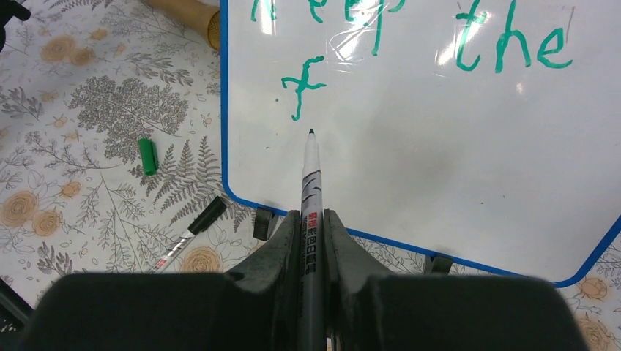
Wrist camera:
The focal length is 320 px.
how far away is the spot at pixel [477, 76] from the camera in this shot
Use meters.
0.199 m.
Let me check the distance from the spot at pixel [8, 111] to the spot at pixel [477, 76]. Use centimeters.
50.7 cm.
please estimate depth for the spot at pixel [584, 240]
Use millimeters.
227 mm.
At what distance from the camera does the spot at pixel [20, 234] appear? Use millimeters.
319 mm.
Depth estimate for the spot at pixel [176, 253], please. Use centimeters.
29.5 cm.
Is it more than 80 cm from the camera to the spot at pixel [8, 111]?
No.
